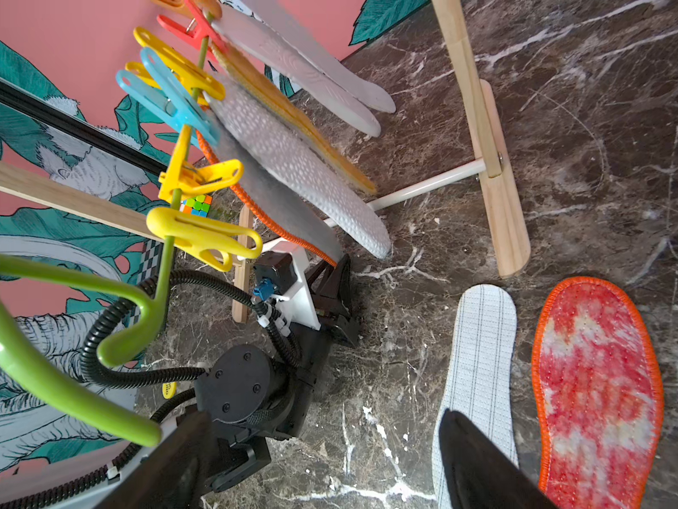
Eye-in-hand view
Is the mottled red insole at (596, 370) right or left of the gripper's fingertips from this viewpoint?
Answer:
right
Determine if the blue clip at (178, 110) sits right or left of the mottled red insole at (596, 370) in the picture.
Answer:
left
Say whether the blue clip at (178, 110) appears up or down from the mottled red insole at (596, 370) in the image.
Answer:
up
